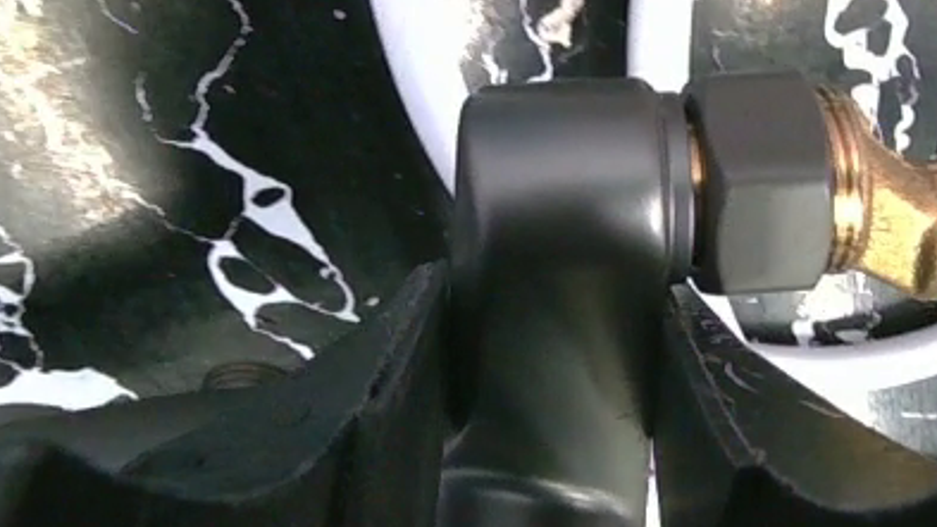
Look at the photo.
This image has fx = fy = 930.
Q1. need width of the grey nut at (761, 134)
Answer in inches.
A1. ~0.6 in.

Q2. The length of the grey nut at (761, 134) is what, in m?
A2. ~0.025 m.

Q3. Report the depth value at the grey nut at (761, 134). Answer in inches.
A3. ~4.2 in.

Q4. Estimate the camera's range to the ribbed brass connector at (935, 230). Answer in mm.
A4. ~114 mm.

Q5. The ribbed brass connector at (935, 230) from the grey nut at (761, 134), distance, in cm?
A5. ~2.7 cm.

